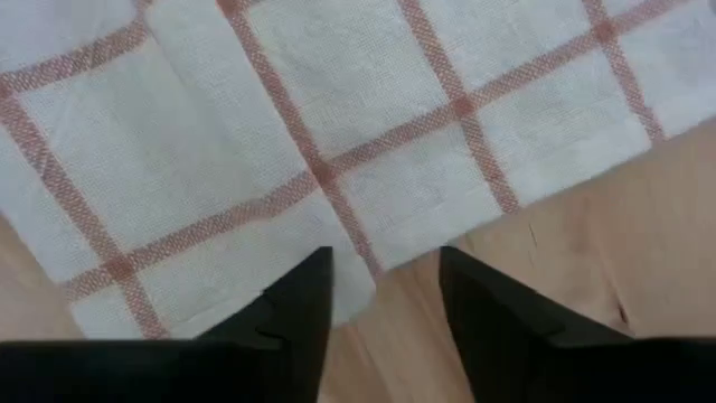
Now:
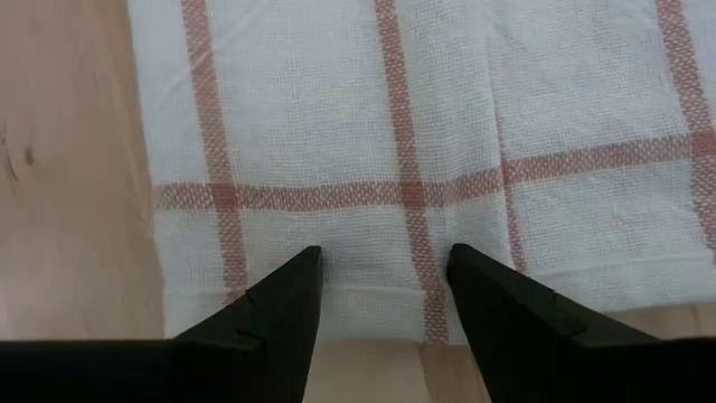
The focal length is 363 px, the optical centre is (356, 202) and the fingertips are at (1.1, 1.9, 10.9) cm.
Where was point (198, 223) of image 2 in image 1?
[106, 300]
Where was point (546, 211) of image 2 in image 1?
[367, 190]
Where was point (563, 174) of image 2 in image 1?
[371, 158]
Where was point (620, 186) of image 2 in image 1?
[416, 154]
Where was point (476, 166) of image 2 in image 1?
[288, 174]
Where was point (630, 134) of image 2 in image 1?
[410, 115]
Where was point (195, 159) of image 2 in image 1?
[81, 250]
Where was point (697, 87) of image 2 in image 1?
[447, 64]
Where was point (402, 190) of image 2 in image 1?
[241, 213]
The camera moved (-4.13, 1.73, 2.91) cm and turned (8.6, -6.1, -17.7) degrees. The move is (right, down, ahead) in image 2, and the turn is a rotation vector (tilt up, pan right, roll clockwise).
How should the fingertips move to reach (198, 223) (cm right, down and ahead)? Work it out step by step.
Same point in image 1: (106, 300)
Lens distortion: small
Without the rotation = (106, 300) rotated by (-8.6, 6.1, 17.7) degrees = (126, 277)
Shift in x = 126 - 198 = -72 px
Pixels from centre = 126 - 356 = -230 px
Depth = (focal length · move right - pixels from centre · move ahead) / shift = (363 · (-4.13) - (-230) · 2.91) / (-72) = (-1499.19 - (-669.3)) / (-72) = -829.89 / (-72) = 11.5 cm
Right of the camera = (x - centre x) · depth / focal length = (198 - 356) · 11.5 / 363 = -5.0 cm
Down from the camera = (y - centre y) · depth / focal length = (223 - 202) · 11.5 / 363 = 0.7 cm
Offset = (right, down, depth) - fingertips = (-5.0, 0.7, 11.5) - (1.1, 1.9, 10.9) = (-6.1, -1.2, 0.6) cm
Between the fingers? no
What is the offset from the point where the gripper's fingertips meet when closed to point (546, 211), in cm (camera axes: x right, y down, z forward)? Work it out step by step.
Same point in image 1: (367, 190)
Lens distortion: small
Without the rotation = (367, 190) rotated by (-8.6, 6.1, 17.7) degrees = (400, 254)
Shift in x = 400 - 546 = -146 px
Pixels from centre = 400 - 356 = 44 px
Depth = (focal length · move right - pixels from centre · move ahead) / shift = (363 · (-4.13) - 44 · 2.91) / (-146) = (-1499.19 - 128.04) / (-146) = -1627.23 / (-146) = 11.1 cm
Right of the camera = (x - centre x) · depth / focal length = (546 - 356) · 11.1 / 363 = 5.8 cm
Down from the camera = (y - centre y) · depth / focal length = (211 - 202) · 11.1 / 363 = 0.3 cm
Offset = (right, down, depth) - fingertips = (5.8, 0.3, 11.1) - (1.1, 1.9, 10.9) = (4.7, -1.6, 0.2) cm
Between the fingers? maybe
